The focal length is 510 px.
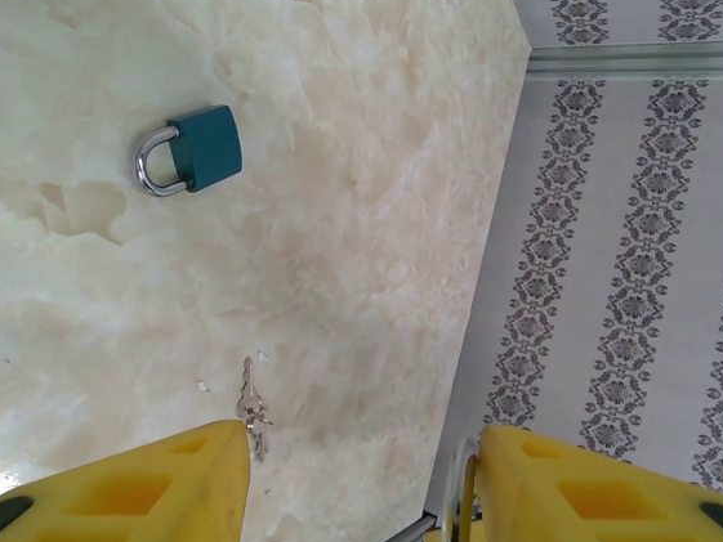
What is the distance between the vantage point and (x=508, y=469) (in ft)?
0.253

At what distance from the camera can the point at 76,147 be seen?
21.4cm

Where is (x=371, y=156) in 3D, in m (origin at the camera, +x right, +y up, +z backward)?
(0.009, 0.096, -0.423)

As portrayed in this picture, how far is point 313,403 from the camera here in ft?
1.360

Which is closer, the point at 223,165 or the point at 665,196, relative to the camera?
the point at 223,165

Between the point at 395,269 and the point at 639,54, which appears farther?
the point at 639,54

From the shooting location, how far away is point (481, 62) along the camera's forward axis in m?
0.599

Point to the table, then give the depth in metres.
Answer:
(369, 183), 0.428 metres

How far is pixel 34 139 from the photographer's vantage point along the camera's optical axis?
0.199m

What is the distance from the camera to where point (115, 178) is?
231 mm

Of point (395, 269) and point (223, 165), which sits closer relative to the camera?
point (223, 165)

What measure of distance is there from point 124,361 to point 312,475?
0.235m

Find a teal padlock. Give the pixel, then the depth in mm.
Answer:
(204, 148), 254 mm

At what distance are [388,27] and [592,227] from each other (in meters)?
0.479

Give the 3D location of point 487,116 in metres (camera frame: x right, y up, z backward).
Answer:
(0.163, 0.200, -0.651)

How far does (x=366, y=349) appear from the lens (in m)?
0.478

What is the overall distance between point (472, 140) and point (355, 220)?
0.883ft

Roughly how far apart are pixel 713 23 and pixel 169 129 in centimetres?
72.7

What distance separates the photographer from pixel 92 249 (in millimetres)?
228
